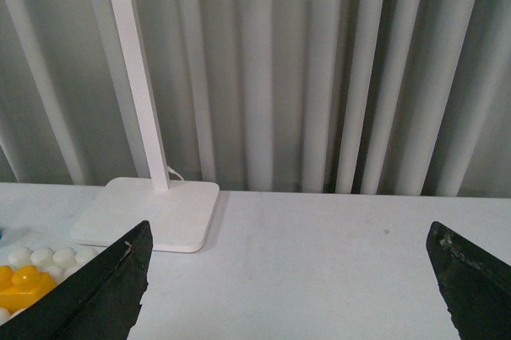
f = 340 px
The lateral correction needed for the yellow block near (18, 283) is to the left.
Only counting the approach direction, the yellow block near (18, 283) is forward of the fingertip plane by 17.9 cm.
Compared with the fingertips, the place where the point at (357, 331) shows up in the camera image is lower.
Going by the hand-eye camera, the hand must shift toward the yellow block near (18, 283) down.
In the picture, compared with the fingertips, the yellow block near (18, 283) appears lower.
